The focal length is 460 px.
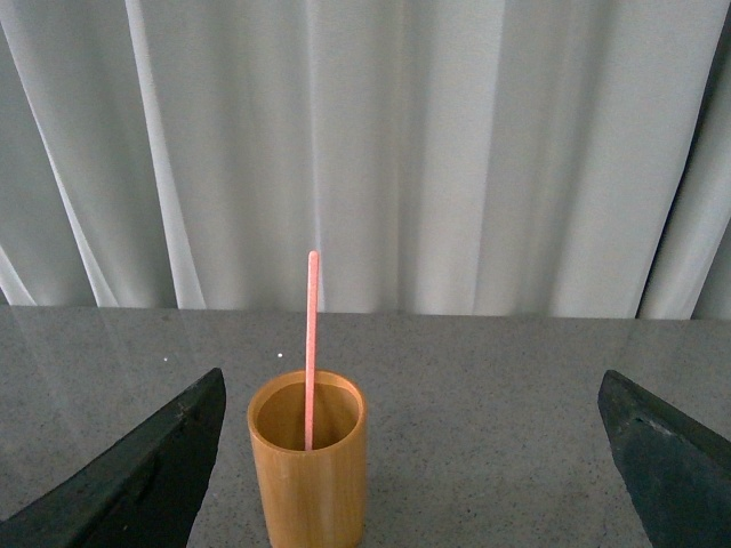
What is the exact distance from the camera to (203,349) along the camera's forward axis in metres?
0.57

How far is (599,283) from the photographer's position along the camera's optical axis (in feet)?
2.02

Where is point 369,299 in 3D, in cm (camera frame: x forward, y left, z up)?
(64.3, -0.5, -2.8)

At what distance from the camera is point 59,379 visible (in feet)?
1.74

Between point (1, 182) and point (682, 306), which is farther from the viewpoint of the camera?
point (682, 306)

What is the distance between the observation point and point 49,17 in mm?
472

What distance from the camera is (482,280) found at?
2.004ft

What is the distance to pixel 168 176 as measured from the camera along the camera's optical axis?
0.54m

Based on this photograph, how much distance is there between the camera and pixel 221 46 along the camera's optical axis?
1.623 ft

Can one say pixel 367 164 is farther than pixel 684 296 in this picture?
No

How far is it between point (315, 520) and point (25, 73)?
53.5 cm

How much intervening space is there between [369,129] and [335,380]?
30.5 centimetres

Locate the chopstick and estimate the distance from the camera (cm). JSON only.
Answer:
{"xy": [311, 343], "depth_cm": 33.6}

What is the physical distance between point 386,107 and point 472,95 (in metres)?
0.10

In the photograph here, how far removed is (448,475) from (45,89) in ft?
1.91

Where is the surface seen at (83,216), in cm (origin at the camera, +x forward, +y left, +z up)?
(57.6, 36.0, 8.1)

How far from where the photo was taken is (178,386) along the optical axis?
51.8 centimetres

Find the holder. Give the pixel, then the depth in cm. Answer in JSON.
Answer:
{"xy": [310, 468], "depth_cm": 28.6}

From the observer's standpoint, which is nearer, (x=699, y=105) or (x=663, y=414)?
(x=663, y=414)
